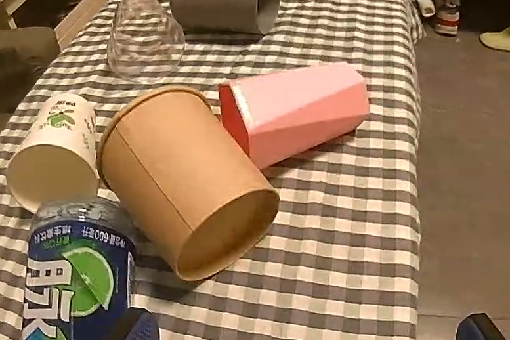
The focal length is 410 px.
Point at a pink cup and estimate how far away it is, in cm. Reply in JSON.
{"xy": [277, 115], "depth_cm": 25.0}
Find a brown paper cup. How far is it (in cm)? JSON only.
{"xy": [169, 160], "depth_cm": 20.2}
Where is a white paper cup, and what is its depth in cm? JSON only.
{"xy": [52, 166], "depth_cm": 23.6}
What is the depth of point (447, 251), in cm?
82.6
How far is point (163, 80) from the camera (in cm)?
35.4
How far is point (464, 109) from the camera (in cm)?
107.0
